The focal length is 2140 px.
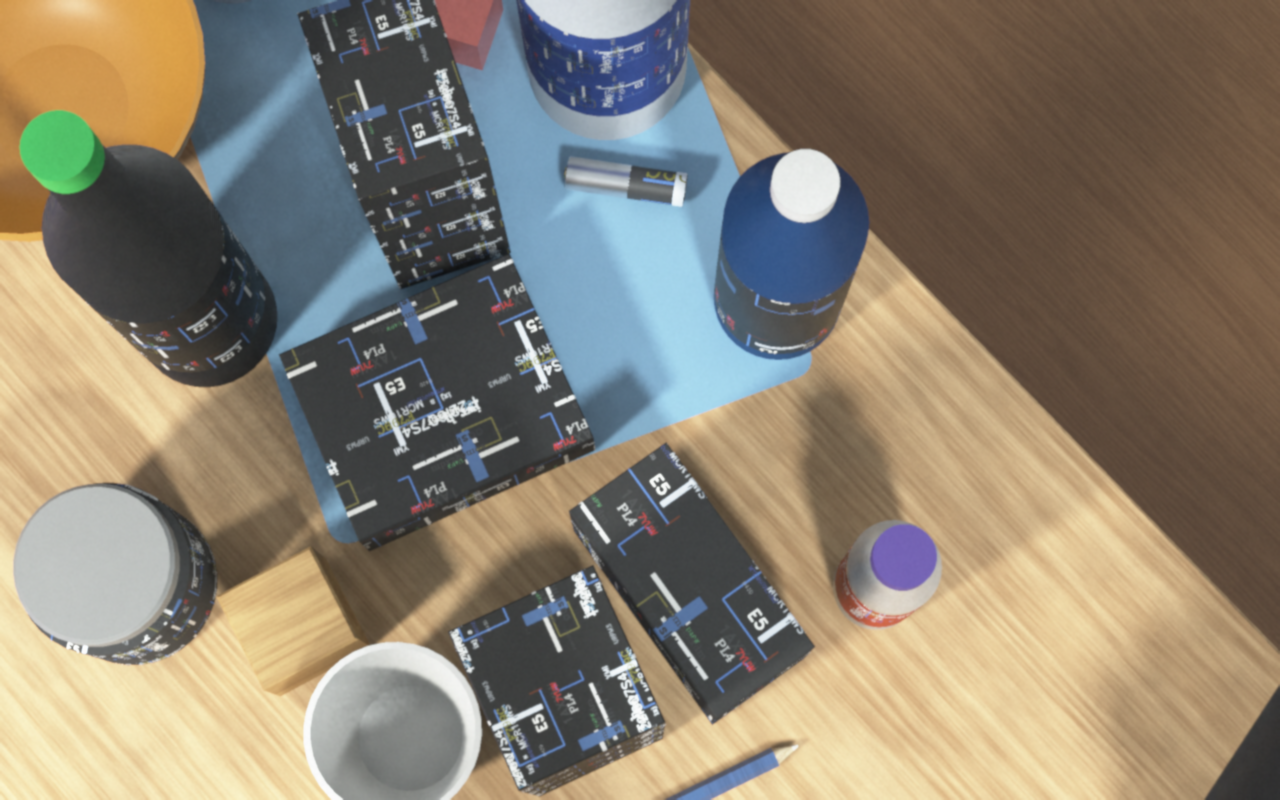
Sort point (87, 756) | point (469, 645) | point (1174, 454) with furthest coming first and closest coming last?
1. point (1174, 454)
2. point (87, 756)
3. point (469, 645)

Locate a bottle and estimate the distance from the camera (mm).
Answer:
(788, 253), 987 mm

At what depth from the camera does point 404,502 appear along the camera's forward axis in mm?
1096

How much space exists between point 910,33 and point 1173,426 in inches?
16.10

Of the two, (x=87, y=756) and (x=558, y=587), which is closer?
(x=558, y=587)

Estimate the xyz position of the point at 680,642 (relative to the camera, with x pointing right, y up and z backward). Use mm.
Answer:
(20, -119, -1048)

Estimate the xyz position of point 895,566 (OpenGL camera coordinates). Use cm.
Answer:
(11.9, -7.8, -100.0)

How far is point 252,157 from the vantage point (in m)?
1.176

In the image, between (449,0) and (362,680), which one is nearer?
(362,680)

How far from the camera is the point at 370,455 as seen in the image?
43.34 inches

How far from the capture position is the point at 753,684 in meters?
1.044

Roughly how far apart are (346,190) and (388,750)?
30.4cm

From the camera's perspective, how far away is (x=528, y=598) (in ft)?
3.086

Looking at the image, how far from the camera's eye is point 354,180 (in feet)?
3.263

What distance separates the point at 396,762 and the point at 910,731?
267 millimetres

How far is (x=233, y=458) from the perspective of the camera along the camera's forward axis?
3.755 feet

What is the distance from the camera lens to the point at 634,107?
1.132 m

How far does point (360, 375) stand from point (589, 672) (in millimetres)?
251
